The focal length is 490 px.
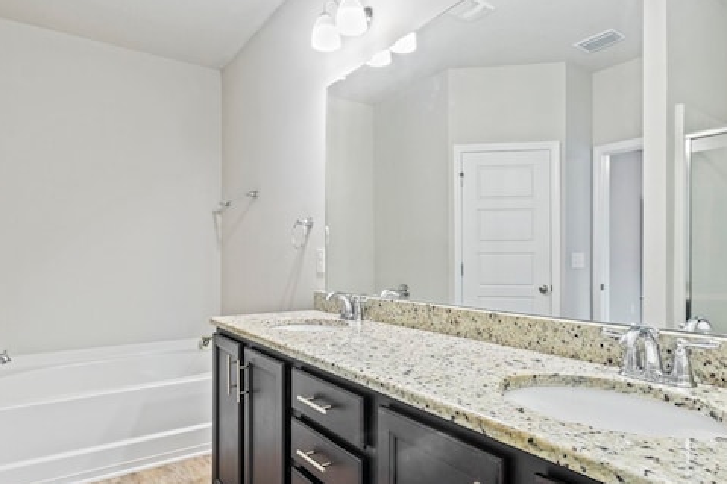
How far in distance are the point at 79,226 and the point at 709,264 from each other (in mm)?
3677

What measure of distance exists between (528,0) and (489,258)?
792mm

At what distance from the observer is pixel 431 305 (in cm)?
178

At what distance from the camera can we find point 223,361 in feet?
6.55

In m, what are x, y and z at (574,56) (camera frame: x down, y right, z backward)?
(-0.51, 0.59, -1.35)

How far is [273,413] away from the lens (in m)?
1.53

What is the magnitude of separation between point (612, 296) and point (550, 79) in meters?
0.65

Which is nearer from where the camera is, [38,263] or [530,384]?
[530,384]

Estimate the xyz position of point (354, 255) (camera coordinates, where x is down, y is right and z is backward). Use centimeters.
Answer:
(7, -4, -230)

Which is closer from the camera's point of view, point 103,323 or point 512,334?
point 512,334

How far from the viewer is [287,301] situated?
113 inches

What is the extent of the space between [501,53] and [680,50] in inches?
22.5

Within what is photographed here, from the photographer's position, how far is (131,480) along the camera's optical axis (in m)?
2.55

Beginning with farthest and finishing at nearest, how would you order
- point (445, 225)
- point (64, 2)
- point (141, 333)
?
point (141, 333) > point (64, 2) > point (445, 225)

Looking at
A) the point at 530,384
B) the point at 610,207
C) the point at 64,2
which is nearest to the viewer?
the point at 530,384

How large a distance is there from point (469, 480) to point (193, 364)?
10.3ft

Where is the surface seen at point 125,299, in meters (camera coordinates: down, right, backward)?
(0.43, -1.72, -3.63)

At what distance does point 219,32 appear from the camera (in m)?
3.37

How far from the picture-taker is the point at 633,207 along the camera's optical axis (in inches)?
46.5

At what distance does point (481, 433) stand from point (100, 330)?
3437mm

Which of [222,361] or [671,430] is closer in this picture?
[671,430]

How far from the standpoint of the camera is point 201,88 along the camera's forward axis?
13.1 feet

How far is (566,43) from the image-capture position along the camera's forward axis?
137 cm
